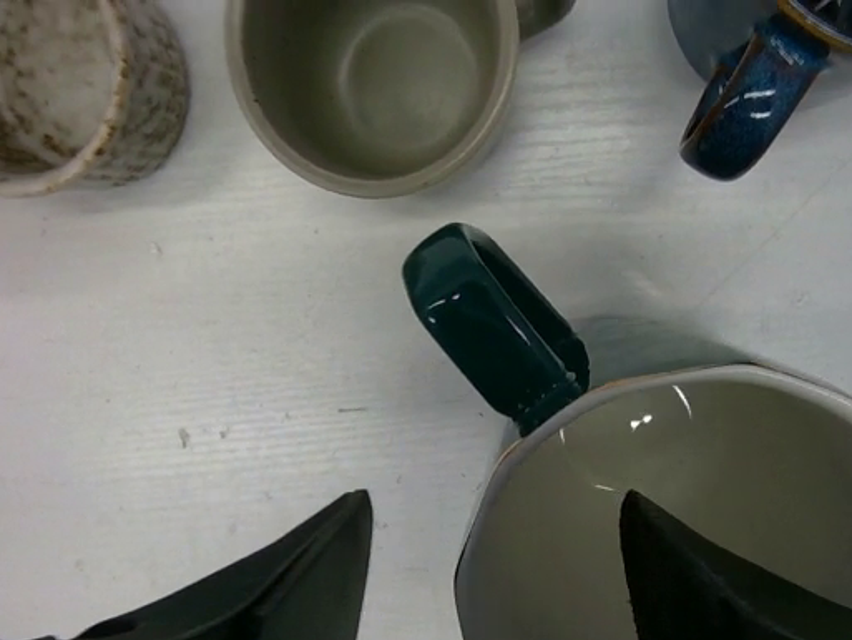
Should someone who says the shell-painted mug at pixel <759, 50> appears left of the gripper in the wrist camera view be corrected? Yes.
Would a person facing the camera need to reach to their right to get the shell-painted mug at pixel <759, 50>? No.
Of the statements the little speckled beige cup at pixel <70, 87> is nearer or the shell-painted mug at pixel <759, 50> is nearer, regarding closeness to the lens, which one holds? The shell-painted mug is nearer.
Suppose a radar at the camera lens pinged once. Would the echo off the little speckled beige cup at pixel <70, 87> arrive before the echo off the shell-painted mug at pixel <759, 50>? No.
